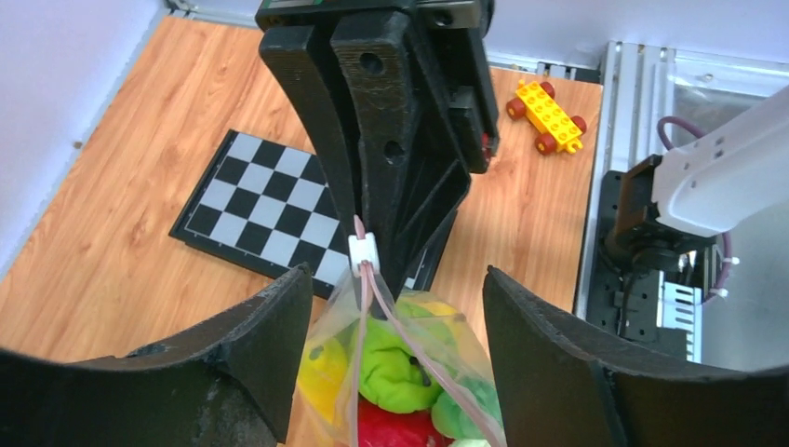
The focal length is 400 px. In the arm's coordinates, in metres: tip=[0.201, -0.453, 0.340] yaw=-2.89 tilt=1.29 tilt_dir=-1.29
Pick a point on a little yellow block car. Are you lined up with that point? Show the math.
Little yellow block car: at (549, 116)
Spot straight below the gripper: (406, 294)
Gap right in the image ~ 0.154 m
Gap up in the image ~ 0.283 m
Image right, in the arm's axes = (cos(yaw), sin(yaw)) = (cos(-2.89), sin(-2.89)) = (-0.969, -0.249)
Image up, in the arm's axes = (-sin(yaw), cos(yaw)) = (0.249, -0.969)
Move = gap right * image right + gap up * image up = 0.154 * (-0.969, -0.249) + 0.283 * (0.249, -0.969) = (-0.079, -0.313) m
New position = tip + move = (0.201, -0.453) + (-0.079, -0.313) = (0.122, -0.766) m
Distance to move = sqrt((-0.079)**2 + (-0.313)**2) = 0.323 m
Lined up (within 0.02 m)? 0.323 >= 0.02, so no
